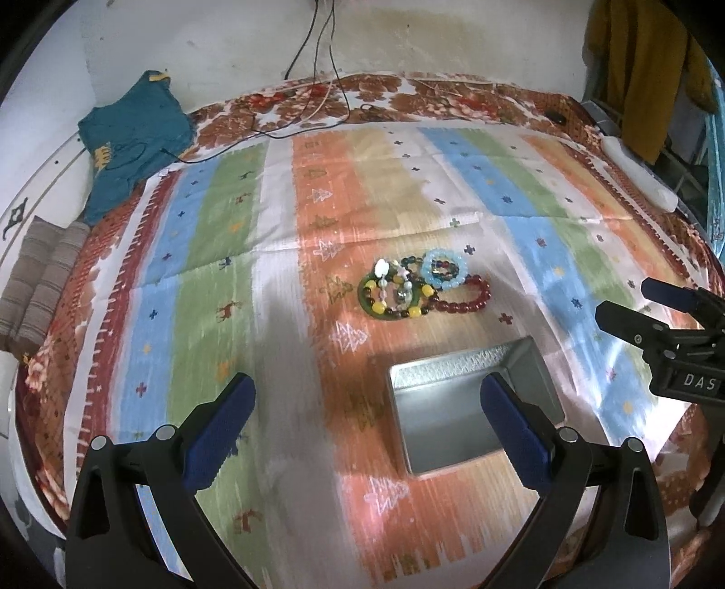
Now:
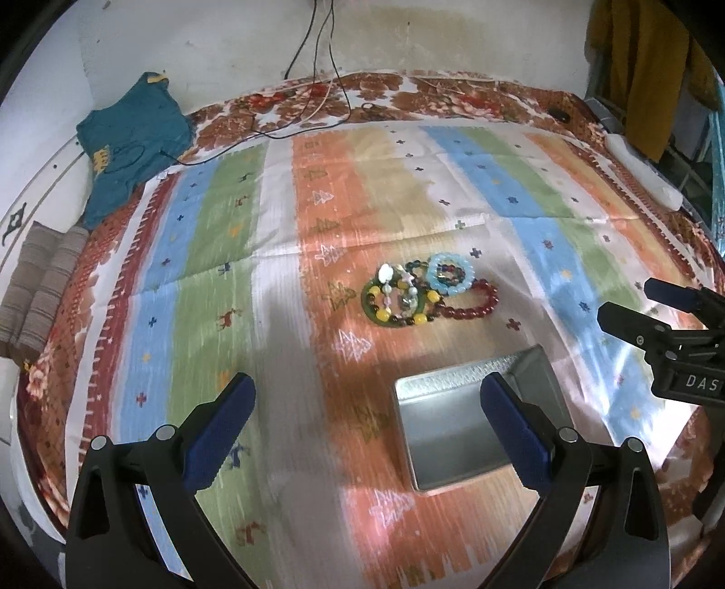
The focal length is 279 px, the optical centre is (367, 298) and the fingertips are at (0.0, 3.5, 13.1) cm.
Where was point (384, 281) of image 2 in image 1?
[380, 276]
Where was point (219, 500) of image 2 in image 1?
[217, 489]
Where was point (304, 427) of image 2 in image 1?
[301, 416]
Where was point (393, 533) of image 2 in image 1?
[388, 520]
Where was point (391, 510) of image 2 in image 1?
[386, 498]
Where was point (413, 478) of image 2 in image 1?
[407, 465]
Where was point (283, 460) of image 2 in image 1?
[281, 448]
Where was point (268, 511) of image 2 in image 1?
[266, 500]
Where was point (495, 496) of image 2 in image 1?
[488, 483]
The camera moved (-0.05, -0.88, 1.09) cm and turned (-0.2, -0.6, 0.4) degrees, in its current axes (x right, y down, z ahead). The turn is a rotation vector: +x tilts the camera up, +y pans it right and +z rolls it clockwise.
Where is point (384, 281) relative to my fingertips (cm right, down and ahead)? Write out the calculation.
Match in image 1: (380, 276)
Lens distortion: small
Corrected for the turn = (380, 276) rotated by (0.2, 0.6, -0.4) degrees = (383, 275)
Shift in y = 275 - 281 = -6 px, too small to triangulate
Estimated depth ~ 32.8 cm
Right of the camera = (x - centre x) * depth / focal length = (384 - 367) * 32.8 / 279 = 2.0 cm
Down from the camera = (y - centre y) * depth / focal length = (281 - 298) * 32.8 / 279 = -2.0 cm
Offset = (right, down, depth) - fingertips = (2.0, -2.0, 32.8) - (0.0, 3.5, 13.1) = (2.0, -5.5, 19.7) cm
If I closed now, would that point be between the fingertips? no
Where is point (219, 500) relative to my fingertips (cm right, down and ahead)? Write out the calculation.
Match in image 1: (217, 489)
Lens distortion: too large to triangulate
Estimated depth ~ 18.7 cm
Right of the camera ~ -14.2 cm
Down from the camera ~ 19.4 cm
Offset = (right, down, depth) - fingertips = (-14.2, 19.4, 18.7) - (0.0, 3.5, 13.1) = (-14.2, 15.9, 5.6) cm
If I closed now, would that point be between the fingertips? no
